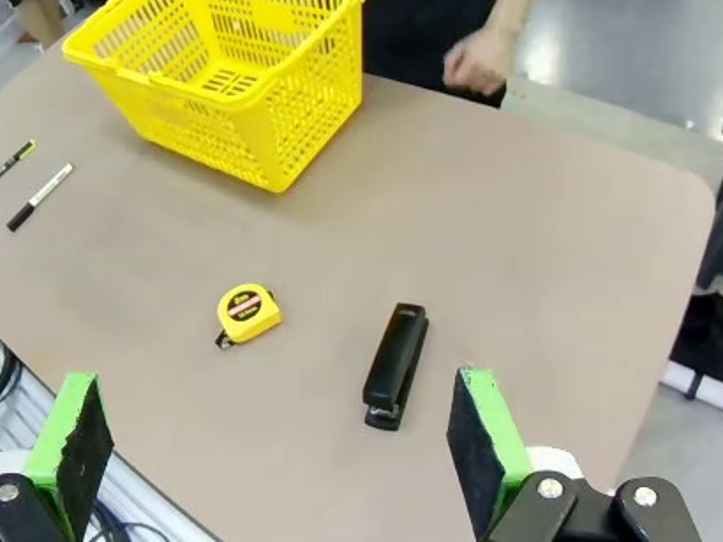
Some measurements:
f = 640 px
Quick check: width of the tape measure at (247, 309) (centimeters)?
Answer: I'd put it at 5.9cm.
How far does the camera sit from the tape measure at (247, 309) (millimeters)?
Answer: About 669mm from the camera.
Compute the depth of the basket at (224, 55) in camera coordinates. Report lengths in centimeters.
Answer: Around 99.2cm.
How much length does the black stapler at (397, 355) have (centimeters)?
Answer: 11.9cm end to end.
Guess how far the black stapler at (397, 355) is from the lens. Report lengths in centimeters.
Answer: Roughly 56.3cm.
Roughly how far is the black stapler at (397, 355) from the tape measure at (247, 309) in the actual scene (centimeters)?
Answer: Somewhere around 17.7cm.
